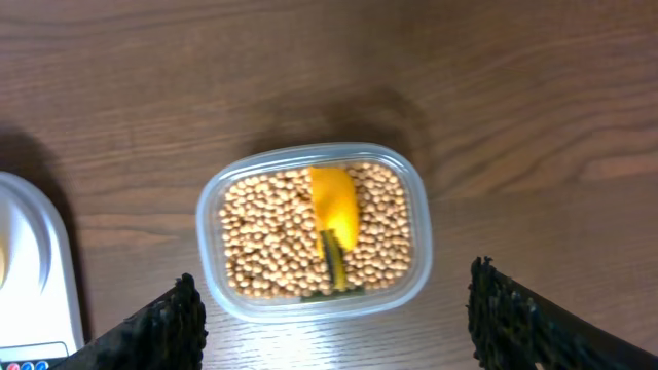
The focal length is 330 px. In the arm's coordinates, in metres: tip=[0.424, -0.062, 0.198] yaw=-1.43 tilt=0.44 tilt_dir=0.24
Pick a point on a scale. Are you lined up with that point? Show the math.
Scale: pixel (42, 338)
Spot straight below the gripper: (335, 240)
Error right in the picture ≈ -0.266 m
Error up in the picture ≈ -0.104 m
Picture right, in the arm's axes = (cos(yaw), sin(yaw)) = (cos(-1.43), sin(-1.43)) = (0.140, -0.990)
Picture up, in the arm's axes = (-sin(yaw), cos(yaw)) = (0.990, 0.140)
Move = error right · picture right + error up · picture up = -0.266 · (0.140, -0.990) + (-0.104) · (0.990, 0.140) = (-0.140, 0.249) m
Goal = tip + move = (0.424, -0.062) + (-0.140, 0.249) = (0.284, 0.187) m
Length of the move = √((-0.140)² + 0.249²) = 0.286 m
Lined up (within 0.02 m)? 0.286 ≥ 0.02, so no
